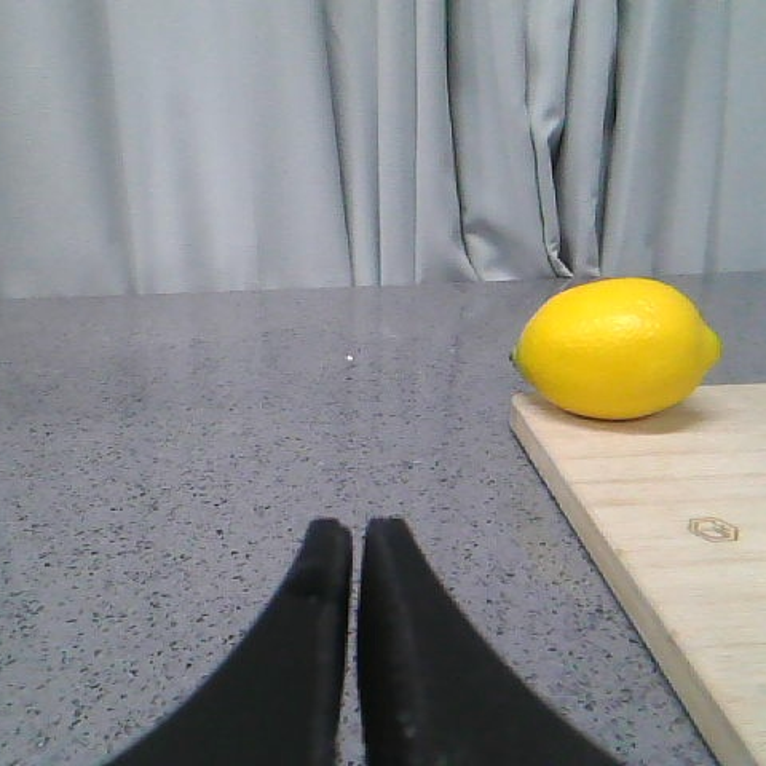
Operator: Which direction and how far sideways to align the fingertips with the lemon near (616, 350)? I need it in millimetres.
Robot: 116 mm to the right.
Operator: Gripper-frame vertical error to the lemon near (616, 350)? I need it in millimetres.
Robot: 49 mm down.
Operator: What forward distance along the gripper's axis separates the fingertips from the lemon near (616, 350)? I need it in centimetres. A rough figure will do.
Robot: ~22 cm.
